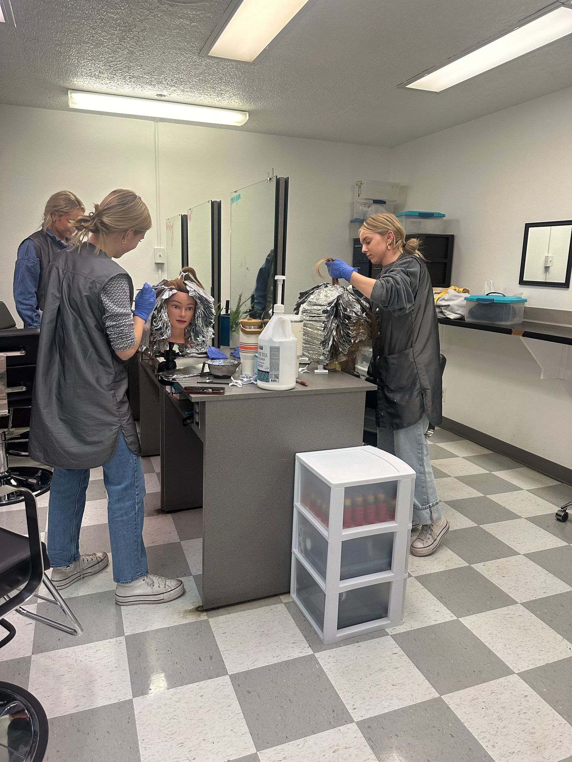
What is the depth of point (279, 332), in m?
1.781
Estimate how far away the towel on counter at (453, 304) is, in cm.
375.2
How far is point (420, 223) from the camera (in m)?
4.219
